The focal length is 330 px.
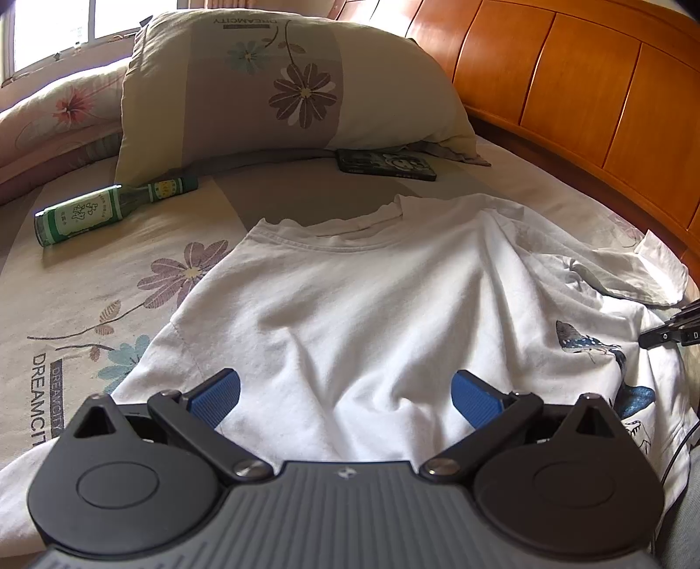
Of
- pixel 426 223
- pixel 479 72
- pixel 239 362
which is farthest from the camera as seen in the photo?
pixel 479 72

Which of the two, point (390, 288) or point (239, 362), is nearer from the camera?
point (239, 362)

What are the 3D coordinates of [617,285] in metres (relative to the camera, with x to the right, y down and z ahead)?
(0.351, -0.013, 0.315)

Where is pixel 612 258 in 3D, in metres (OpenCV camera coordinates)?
(0.378, -0.052, 0.347)

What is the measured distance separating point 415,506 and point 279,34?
1.891 feet

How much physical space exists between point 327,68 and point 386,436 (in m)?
0.506

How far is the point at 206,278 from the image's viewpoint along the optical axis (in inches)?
9.91

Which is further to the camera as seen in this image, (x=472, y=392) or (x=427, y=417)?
(x=427, y=417)

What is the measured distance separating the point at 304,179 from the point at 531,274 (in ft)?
1.052

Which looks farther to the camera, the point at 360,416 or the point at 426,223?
the point at 426,223

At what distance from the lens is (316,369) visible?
0.697ft

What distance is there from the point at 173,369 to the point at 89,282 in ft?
0.555

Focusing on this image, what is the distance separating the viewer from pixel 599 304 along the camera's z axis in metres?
0.294

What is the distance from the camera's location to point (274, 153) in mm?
467

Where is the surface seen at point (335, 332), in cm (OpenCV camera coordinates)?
(-0.8, 2.7, 23.6)

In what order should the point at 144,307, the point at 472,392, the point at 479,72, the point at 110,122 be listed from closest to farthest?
the point at 472,392, the point at 144,307, the point at 110,122, the point at 479,72

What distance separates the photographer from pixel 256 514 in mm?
44

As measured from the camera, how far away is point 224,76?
363 millimetres

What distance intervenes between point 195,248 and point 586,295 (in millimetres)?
431

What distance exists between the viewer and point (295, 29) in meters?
0.400

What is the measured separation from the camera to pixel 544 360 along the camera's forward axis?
0.771 feet

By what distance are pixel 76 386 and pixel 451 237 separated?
38.4 centimetres

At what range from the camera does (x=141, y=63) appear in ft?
1.106
